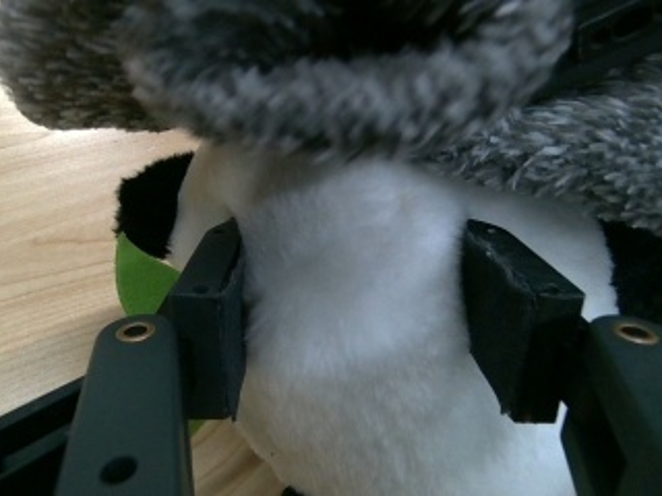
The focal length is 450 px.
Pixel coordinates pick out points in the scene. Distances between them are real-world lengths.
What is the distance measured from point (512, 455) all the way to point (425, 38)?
0.081m

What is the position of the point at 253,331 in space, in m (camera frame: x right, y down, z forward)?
(-0.016, 0.017, 0.091)

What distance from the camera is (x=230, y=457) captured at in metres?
0.150

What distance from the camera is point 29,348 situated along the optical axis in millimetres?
147

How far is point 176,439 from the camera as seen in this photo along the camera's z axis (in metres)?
0.050

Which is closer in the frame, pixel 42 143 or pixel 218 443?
pixel 218 443

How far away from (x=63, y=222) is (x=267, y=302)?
0.433 ft

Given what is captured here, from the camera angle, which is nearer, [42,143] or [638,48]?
[638,48]

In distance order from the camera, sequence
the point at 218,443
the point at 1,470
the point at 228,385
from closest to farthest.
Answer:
the point at 1,470 → the point at 228,385 → the point at 218,443

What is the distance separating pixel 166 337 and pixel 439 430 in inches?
2.15

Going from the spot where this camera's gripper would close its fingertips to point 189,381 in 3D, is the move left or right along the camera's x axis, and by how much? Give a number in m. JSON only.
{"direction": "left", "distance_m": 0.028}

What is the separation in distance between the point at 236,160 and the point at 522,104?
0.192ft

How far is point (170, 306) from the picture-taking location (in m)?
0.072

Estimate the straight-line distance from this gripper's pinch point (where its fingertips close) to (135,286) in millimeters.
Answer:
80

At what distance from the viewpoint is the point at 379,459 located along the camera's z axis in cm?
8.7

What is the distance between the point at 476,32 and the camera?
79 mm

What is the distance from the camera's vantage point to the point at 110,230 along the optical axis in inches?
7.22

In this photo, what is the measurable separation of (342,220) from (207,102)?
0.033m

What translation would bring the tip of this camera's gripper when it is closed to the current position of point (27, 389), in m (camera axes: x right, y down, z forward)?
(-0.103, 0.039, 0.027)

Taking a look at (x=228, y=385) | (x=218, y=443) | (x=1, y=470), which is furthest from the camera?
(x=218, y=443)

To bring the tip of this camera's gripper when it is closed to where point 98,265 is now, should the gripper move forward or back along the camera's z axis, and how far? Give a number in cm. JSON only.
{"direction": "forward", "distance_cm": 5.9}

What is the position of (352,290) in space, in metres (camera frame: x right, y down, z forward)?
(0.004, 0.008, 0.088)

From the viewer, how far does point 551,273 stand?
0.078 metres

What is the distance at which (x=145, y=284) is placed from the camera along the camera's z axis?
146mm

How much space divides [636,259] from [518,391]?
0.171 feet

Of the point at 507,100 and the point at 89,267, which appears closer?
the point at 507,100

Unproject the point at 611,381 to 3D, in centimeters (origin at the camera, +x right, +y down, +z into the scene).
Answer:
(3.8, 1.8, 6.2)
